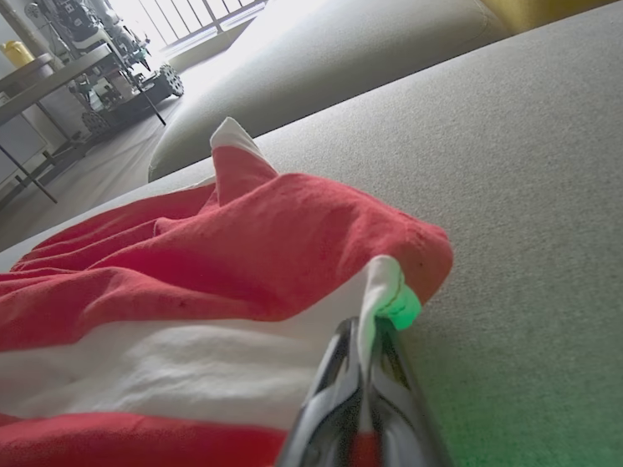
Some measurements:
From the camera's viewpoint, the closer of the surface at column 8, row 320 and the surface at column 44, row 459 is the surface at column 44, row 459.
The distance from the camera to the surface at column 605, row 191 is 15.0 cm.
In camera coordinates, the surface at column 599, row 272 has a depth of 12.7 cm.
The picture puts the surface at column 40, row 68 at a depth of 251.0 cm.
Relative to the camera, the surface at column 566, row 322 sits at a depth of 12.0 cm.
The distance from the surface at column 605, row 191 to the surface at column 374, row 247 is 11.0 cm.
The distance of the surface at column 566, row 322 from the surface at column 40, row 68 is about 302.2 cm.
